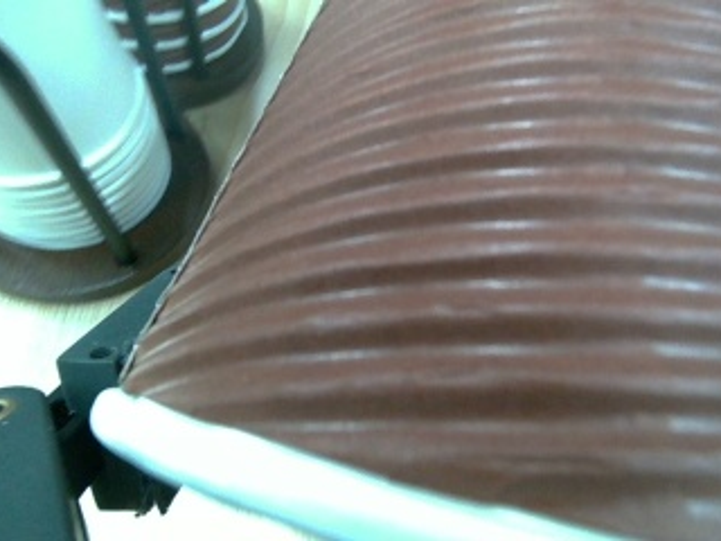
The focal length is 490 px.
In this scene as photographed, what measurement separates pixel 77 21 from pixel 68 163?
0.136 feet

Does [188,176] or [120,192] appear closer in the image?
[120,192]

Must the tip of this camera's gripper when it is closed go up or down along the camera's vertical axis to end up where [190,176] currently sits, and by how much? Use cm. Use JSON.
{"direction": "up", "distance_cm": 4.4}

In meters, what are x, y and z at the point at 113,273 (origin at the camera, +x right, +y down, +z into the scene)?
(-0.097, 0.001, 0.202)

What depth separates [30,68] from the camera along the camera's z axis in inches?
5.46

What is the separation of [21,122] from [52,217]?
0.143 ft

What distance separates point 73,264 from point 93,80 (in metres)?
0.08

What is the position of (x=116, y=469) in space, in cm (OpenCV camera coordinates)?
(-3.4, 2.8, 7.0)

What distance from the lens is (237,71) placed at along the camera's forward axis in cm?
25.6

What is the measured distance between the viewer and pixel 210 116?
252 mm

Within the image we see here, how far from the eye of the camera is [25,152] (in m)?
0.15

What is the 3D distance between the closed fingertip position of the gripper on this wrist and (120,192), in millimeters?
137

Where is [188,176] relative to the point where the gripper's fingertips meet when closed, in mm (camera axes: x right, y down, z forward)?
(-95, -44, 113)

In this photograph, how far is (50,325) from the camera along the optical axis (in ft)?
0.66

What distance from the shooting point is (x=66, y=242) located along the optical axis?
198mm

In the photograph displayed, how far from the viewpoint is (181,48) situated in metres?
0.23

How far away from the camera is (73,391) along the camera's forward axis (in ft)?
0.22

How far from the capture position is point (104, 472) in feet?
0.23

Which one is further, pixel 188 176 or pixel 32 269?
pixel 188 176

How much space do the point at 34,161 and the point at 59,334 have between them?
0.243ft

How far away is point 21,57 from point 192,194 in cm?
9.0

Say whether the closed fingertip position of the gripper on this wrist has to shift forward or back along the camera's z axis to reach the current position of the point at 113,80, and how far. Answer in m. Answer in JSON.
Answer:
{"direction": "forward", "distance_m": 0.055}

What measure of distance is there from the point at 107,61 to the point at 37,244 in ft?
0.26

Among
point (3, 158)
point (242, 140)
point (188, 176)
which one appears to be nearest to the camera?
point (3, 158)

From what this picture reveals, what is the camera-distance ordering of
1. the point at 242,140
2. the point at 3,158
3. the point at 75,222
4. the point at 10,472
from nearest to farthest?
the point at 10,472 < the point at 3,158 < the point at 75,222 < the point at 242,140

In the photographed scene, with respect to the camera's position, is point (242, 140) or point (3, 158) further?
point (242, 140)

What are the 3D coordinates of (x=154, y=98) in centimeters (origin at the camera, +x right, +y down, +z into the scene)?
(-8.4, -7.1, 20.6)
